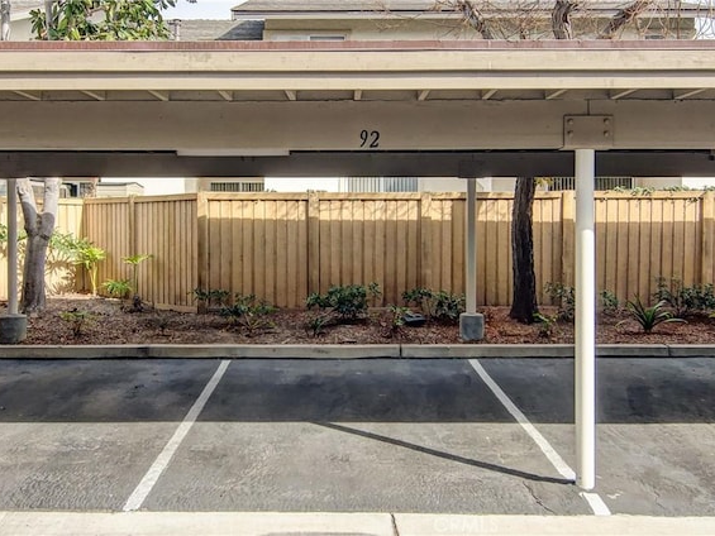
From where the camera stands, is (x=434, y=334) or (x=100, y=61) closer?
(x=100, y=61)

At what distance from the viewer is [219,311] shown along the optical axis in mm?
9117

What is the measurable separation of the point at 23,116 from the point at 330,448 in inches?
130

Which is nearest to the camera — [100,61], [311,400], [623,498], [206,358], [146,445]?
[100,61]

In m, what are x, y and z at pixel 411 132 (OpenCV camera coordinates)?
(0.37, -0.93, 3.71)

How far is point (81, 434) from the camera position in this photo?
4.58 metres

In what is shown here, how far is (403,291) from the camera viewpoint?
9671mm

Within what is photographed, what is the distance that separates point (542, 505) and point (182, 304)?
7.72 meters

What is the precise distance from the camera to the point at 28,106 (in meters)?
3.62

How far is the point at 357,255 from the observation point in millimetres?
9661

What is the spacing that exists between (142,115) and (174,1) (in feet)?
23.0

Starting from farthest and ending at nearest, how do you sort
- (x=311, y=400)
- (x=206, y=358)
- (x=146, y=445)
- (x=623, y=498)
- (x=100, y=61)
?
(x=206, y=358)
(x=311, y=400)
(x=146, y=445)
(x=623, y=498)
(x=100, y=61)

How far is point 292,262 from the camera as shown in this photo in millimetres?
9617

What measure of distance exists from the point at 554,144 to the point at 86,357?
21.2 feet

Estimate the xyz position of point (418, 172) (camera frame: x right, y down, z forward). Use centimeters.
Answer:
(73, -115, 653)

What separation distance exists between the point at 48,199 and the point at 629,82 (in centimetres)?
904

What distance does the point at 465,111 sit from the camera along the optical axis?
12.1 feet

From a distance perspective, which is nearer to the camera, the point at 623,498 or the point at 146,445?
the point at 623,498

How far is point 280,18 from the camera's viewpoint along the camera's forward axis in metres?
13.9

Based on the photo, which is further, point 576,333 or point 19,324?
point 19,324

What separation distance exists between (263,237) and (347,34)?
7.69m

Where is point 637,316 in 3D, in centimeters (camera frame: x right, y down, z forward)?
(430, 75, 848)

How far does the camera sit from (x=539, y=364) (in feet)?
23.2
